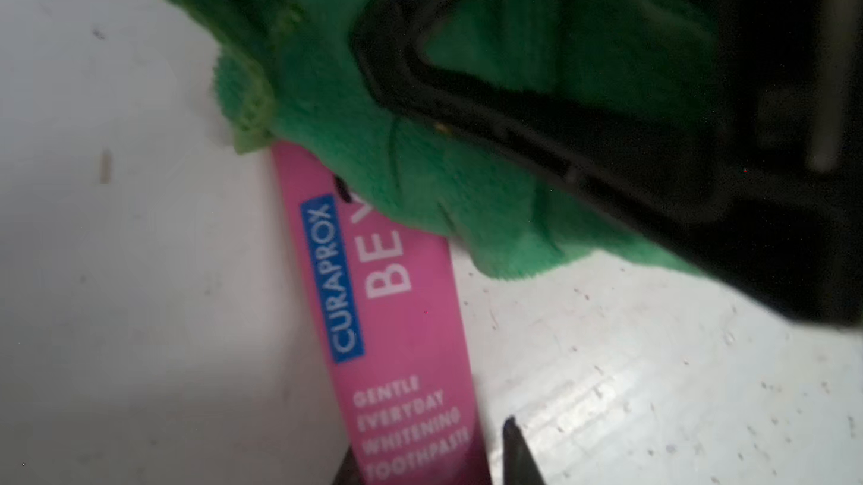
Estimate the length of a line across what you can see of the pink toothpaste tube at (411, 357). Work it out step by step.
True size ~ 3.0 cm
Edge pixels: (330, 376), (465, 345)
Size in the image = sqrt((465 - 330)**2 + (376 - 345)**2) = 139 px
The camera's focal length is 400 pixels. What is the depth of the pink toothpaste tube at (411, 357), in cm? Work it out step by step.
Distance = focal length * true size / size in the image = 400 * 3.0 / 139 = 8.6 cm
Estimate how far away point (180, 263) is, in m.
0.093
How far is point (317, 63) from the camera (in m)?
0.071
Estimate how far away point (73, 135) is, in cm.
9.2
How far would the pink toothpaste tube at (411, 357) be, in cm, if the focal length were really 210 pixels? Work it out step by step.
Distance = focal length * true size / size in the image = 210 * 3.0 / 139 = 4.5 cm
